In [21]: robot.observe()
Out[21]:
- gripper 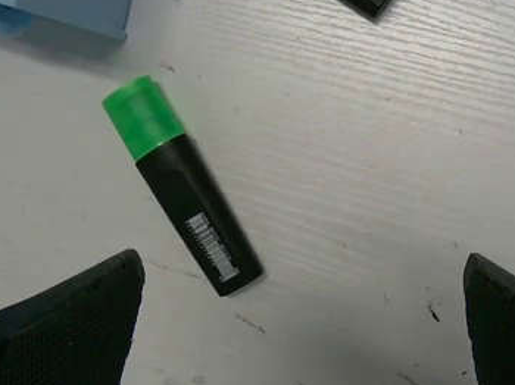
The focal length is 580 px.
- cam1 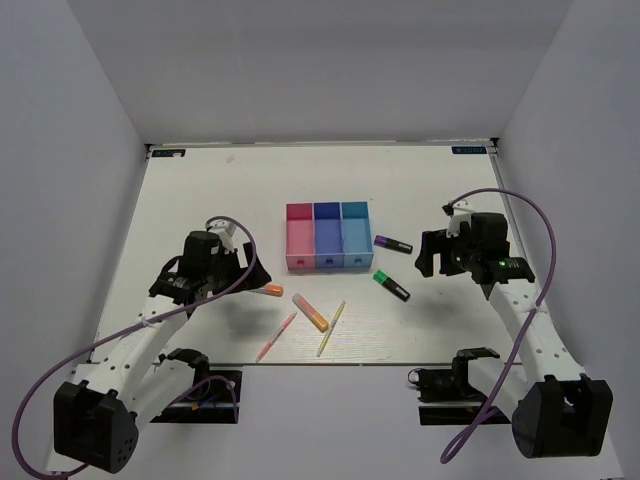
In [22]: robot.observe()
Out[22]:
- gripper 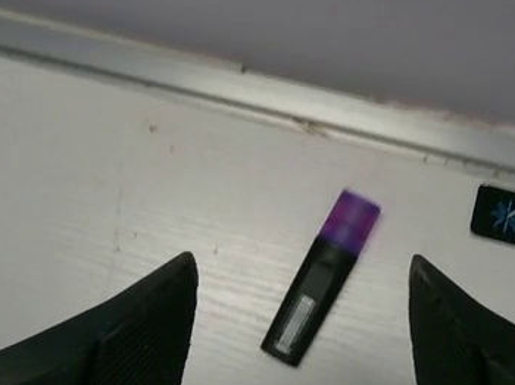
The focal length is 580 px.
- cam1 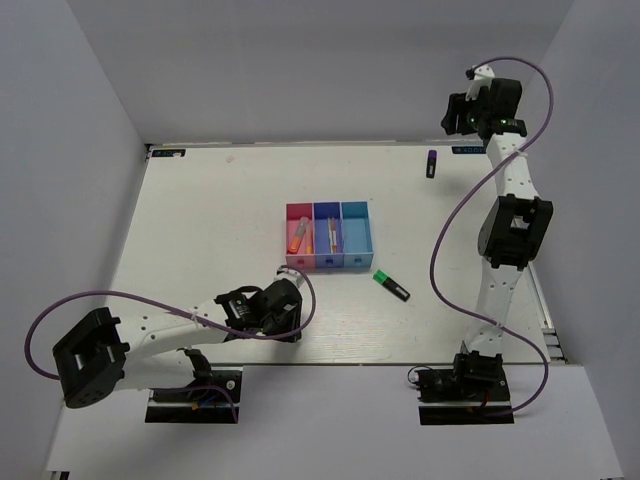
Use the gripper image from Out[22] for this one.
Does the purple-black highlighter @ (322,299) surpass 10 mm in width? yes
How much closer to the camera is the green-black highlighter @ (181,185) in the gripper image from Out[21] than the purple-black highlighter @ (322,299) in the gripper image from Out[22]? 78 mm
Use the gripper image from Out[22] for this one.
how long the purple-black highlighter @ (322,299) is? around 105 mm
